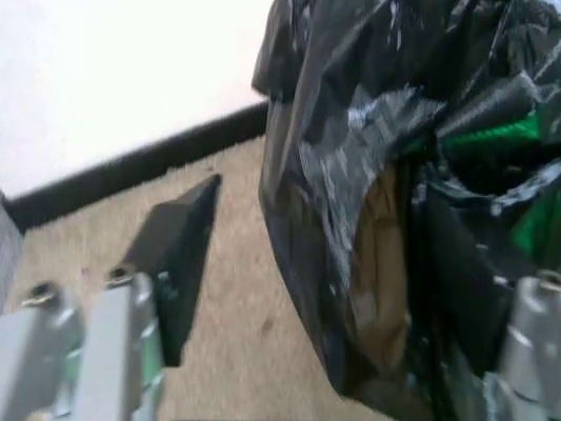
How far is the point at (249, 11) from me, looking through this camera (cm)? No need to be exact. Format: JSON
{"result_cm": 53}

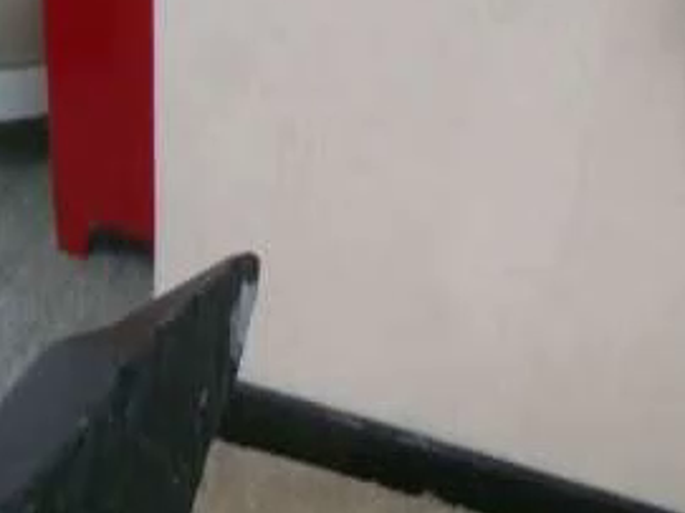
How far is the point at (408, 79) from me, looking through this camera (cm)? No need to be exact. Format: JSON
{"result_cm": 61}

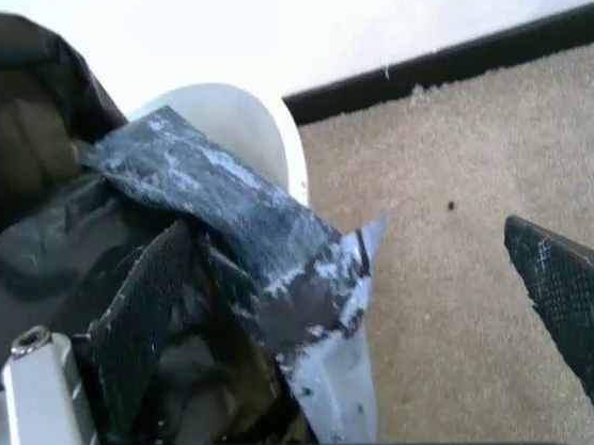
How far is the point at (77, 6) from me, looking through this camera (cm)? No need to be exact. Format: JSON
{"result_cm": 52}

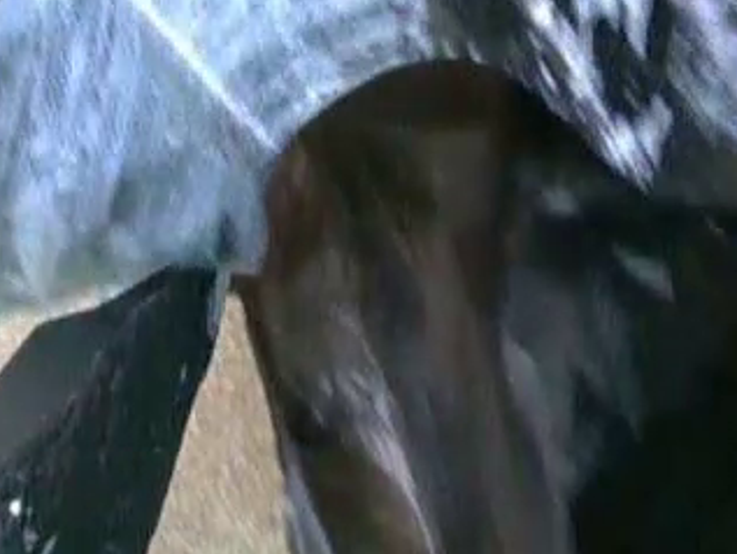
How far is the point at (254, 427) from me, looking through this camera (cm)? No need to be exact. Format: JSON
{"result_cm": 38}

